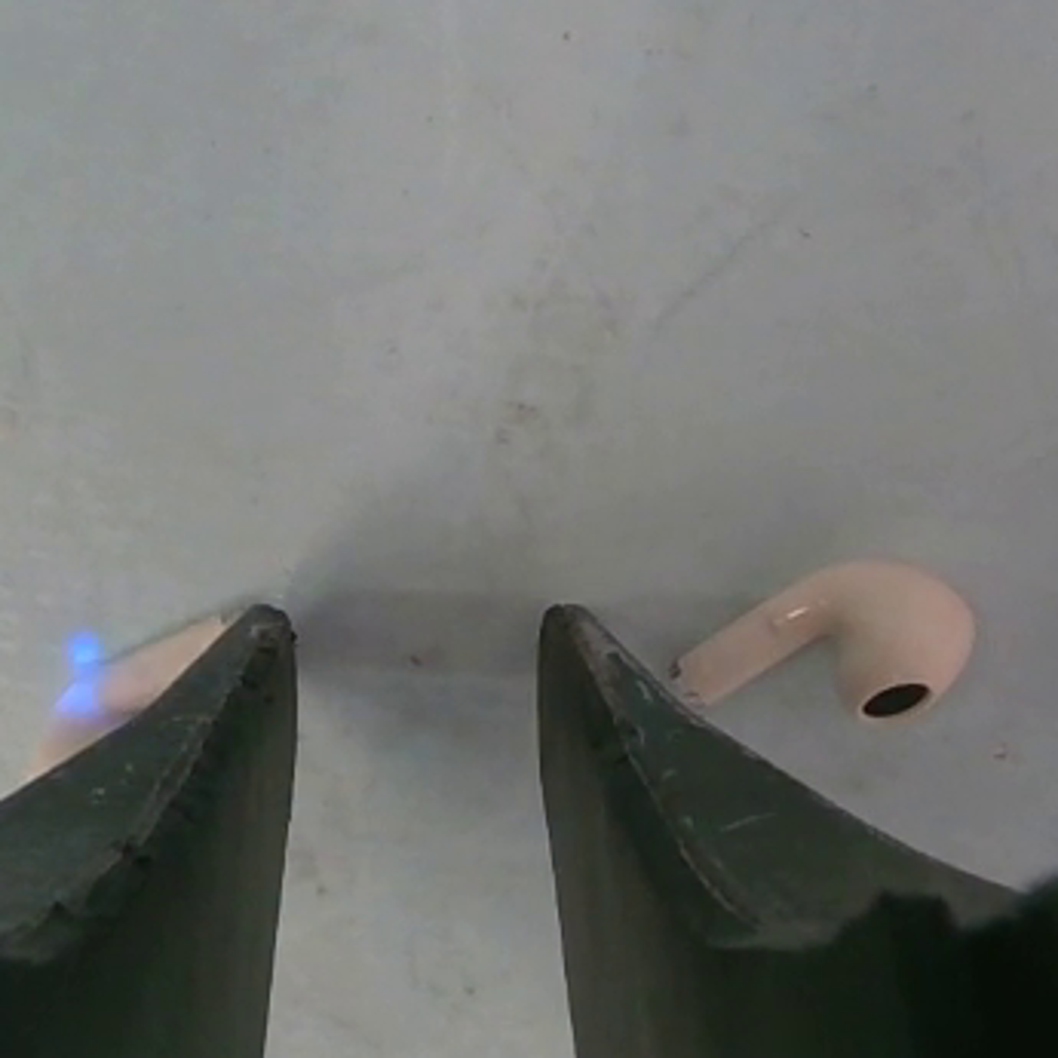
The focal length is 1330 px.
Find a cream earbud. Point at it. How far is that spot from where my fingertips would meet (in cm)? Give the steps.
Where the fingertips would meet: pixel (409, 633), depth ≈ 14.9 cm
Cream earbud: pixel (887, 611), depth ≈ 14.1 cm
Ahead = object depth − fingertip depth = 14.1 − 14.9 = -0.8 cm
Right of the fingertips ≈ 5.1 cm
Down from the fingertips ≈ -0.3 cm
Straight-line distance = √(ahead² + right² + down²) = √((-0.8)² + 5.1² + (-0.3)²) = 5.2 cm
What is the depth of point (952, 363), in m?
0.14
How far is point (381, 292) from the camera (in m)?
0.14
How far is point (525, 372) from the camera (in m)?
0.14
